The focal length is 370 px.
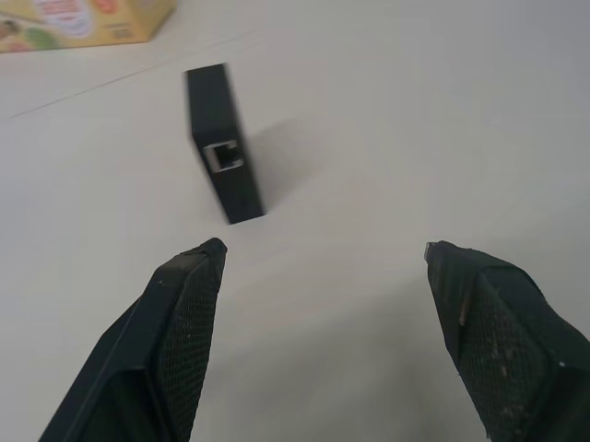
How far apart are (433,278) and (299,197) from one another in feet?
0.31

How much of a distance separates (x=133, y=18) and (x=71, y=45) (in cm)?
7.7

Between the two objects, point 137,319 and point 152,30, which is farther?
point 152,30

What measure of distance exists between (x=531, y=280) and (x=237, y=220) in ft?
0.42

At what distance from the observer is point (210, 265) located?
0.09 meters

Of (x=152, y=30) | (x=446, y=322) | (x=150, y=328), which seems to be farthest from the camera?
(x=152, y=30)

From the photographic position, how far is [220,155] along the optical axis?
0.485ft

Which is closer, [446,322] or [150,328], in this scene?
[150,328]

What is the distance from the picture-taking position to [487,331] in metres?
0.07

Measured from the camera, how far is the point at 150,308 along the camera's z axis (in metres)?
0.07

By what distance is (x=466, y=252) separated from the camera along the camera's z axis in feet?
0.28

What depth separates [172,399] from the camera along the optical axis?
6.4 centimetres

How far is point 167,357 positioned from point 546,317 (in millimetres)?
66

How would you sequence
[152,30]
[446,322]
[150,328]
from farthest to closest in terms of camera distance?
[152,30], [446,322], [150,328]

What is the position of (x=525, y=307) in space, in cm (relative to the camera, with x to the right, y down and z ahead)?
(4.1, 1.5, 6.4)

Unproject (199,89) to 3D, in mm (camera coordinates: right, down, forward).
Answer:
(-41, -56, 154)

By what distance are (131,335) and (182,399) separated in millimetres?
17

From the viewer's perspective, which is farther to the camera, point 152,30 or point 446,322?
point 152,30

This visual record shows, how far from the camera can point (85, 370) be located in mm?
60

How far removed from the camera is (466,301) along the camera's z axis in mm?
78

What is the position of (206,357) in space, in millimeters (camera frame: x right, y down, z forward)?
(-21, 31, 84)

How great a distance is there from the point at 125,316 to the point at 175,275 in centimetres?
1.2

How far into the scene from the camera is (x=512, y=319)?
6.2 cm
